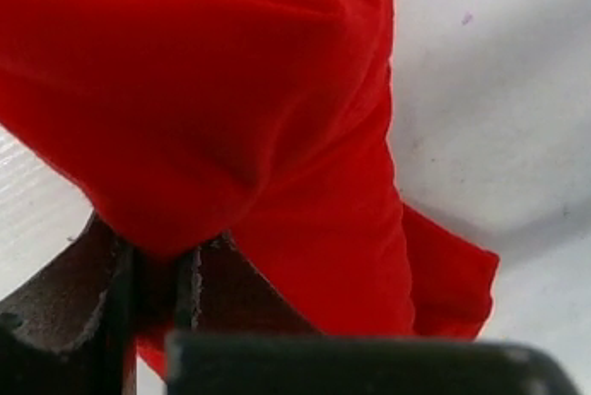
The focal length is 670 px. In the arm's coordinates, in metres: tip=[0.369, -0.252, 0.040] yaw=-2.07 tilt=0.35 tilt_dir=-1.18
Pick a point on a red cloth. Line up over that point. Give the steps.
Red cloth: at (173, 26)
Spot straight below the gripper: (150, 122)
Gap right in the picture ~ -0.004 m
Gap up in the picture ~ 0.056 m
Picture right, in the arm's axes = (cos(yaw), sin(yaw)) = (cos(-2.07), sin(-2.07)) = (-0.479, -0.878)
Picture up, in the arm's axes = (-sin(yaw), cos(yaw)) = (0.878, -0.479)
Move = gap right * picture right + gap up * picture up = -0.004 * (-0.479, -0.878) + 0.056 * (0.878, -0.479) = (0.051, -0.023) m
Target = tip + move = (0.369, -0.252) + (0.051, -0.023) = (0.420, -0.275) m
Distance to move = sqrt(0.051**2 + (-0.023)**2) = 0.056 m
Lined up already (within 0.02 m)? 0.056 >= 0.02, so no
